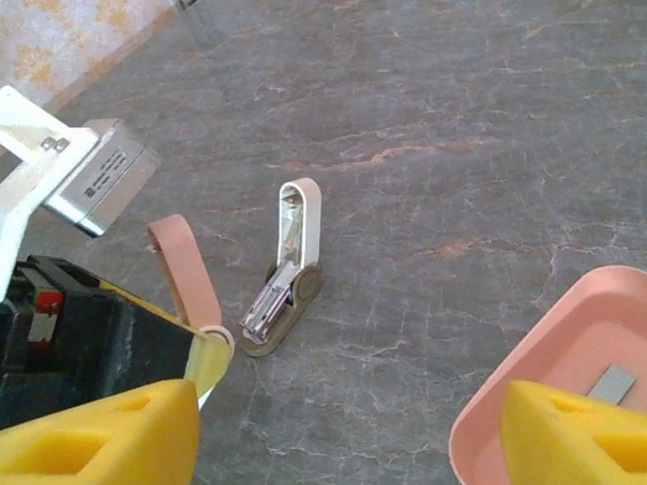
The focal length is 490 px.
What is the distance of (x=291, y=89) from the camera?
488 millimetres

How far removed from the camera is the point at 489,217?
0.320 meters

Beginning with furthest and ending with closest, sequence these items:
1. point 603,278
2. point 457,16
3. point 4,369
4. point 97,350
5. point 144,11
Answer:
point 144,11
point 457,16
point 603,278
point 97,350
point 4,369

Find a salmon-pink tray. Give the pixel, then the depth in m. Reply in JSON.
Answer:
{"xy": [543, 324], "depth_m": 0.221}

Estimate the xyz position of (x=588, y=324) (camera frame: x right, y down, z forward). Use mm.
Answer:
(141, 44, 250)

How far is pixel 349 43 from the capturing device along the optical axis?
51.4 cm

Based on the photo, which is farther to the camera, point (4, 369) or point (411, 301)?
point (411, 301)

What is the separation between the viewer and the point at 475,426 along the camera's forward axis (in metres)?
0.219

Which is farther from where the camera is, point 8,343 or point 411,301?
point 411,301

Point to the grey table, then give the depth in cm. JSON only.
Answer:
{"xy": [505, 116], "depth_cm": 37.5}

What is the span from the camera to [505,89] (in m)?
0.396

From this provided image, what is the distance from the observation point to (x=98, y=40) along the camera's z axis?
0.708 meters

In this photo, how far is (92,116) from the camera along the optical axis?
0.576 metres

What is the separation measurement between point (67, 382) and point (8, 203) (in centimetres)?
6.5

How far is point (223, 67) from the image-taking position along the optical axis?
562 millimetres

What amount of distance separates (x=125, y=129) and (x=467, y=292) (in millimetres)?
207

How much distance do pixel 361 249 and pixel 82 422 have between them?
268mm

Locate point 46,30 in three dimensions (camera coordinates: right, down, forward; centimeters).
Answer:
(-37.2, -28.5, 65.2)

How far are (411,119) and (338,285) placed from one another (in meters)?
0.170
